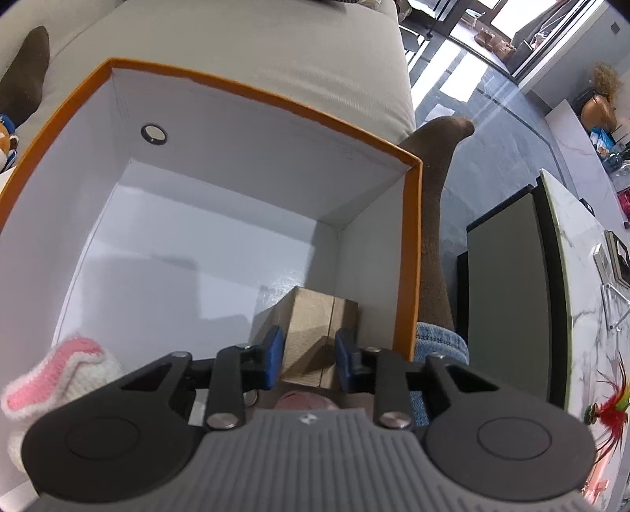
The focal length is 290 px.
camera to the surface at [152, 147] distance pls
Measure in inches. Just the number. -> 7.6
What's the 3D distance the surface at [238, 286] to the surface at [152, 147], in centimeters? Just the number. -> 13.1
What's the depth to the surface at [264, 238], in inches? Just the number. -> 9.1
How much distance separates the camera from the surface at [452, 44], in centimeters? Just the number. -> 153.3
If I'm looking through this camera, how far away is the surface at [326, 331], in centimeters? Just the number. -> 14.4
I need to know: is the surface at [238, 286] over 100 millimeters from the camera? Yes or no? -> yes
